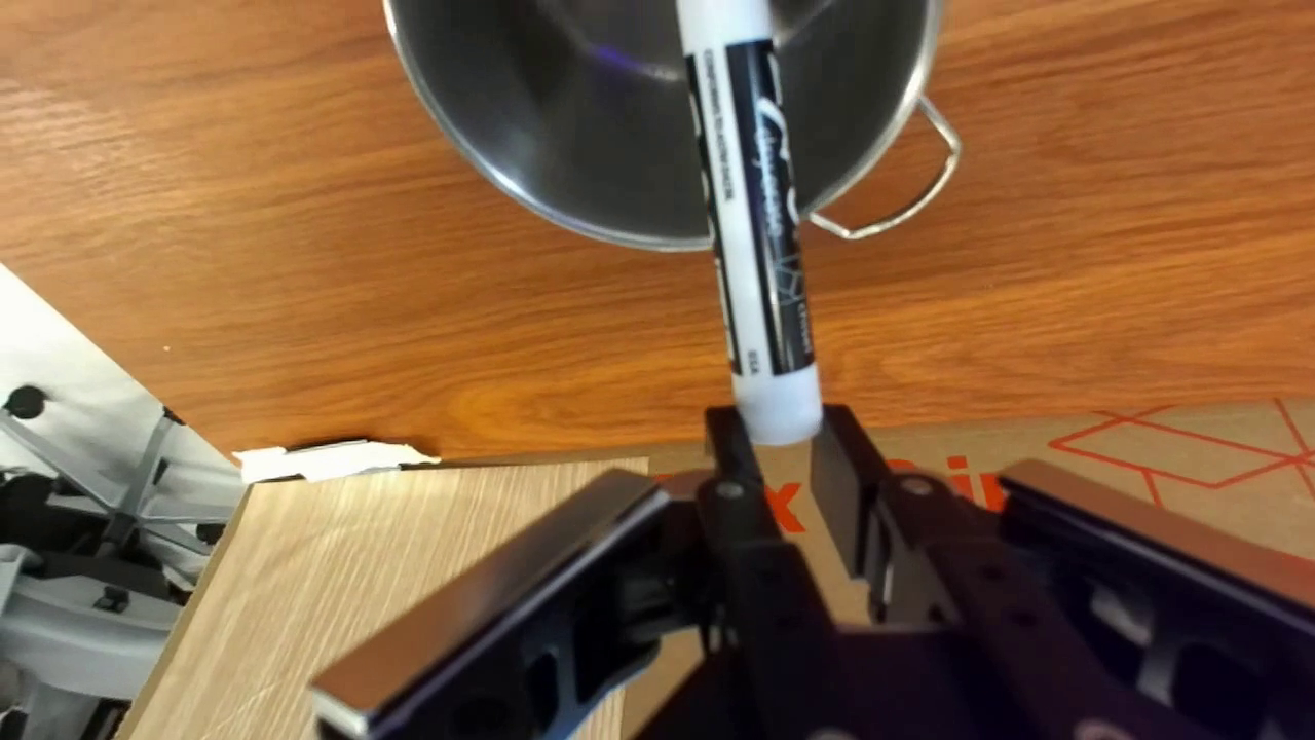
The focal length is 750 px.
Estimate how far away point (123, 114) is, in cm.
24.3
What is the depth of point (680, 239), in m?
0.172
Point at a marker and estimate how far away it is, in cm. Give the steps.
Position in the image: (754, 207)
Edge pixels: (710, 225), (796, 213)
Size in pixels = sqrt((796 - 710)^2 + (225 - 213)^2) = 87 px
Physical size ≈ 1.7 cm
Depth = focal length * physical size / size in pixels = 750 * 1.7 / 87 = 14.7 cm
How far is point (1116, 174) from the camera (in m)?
0.224
